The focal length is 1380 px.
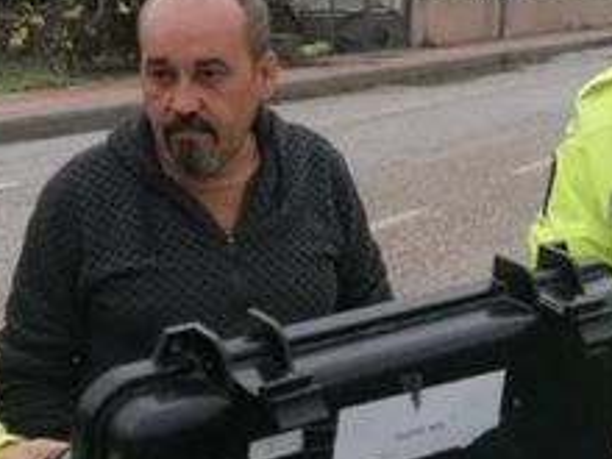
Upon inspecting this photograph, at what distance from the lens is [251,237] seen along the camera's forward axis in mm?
2666

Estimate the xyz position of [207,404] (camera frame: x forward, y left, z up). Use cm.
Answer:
(88, 6, -11)

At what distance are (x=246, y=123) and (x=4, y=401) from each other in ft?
2.37

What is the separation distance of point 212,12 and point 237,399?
1996mm

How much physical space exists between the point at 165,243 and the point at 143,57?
17.5 inches

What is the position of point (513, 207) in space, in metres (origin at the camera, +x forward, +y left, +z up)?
(9.72, -1.44, 0.16)

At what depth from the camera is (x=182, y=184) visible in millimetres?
2680

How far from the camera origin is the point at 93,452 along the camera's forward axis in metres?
0.87

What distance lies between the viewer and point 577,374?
1132 millimetres

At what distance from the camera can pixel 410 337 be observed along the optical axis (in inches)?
39.0

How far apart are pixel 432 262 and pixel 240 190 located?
520cm

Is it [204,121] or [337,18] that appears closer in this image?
[204,121]

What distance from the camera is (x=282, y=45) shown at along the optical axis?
23343 mm

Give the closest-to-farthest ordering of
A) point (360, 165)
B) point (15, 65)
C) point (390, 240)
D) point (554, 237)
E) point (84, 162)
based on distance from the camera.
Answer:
point (554, 237)
point (84, 162)
point (390, 240)
point (360, 165)
point (15, 65)

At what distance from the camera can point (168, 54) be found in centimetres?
276

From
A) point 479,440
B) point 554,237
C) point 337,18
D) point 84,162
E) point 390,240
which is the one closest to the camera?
point 479,440

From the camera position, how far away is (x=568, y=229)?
7.35 ft

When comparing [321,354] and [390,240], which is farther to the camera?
[390,240]

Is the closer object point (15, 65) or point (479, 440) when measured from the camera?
point (479, 440)

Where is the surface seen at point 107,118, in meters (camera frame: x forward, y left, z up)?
(15.40, 2.25, 1.26)

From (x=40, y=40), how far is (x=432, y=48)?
1002 cm

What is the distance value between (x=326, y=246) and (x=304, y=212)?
0.08 metres

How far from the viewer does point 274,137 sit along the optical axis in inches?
112
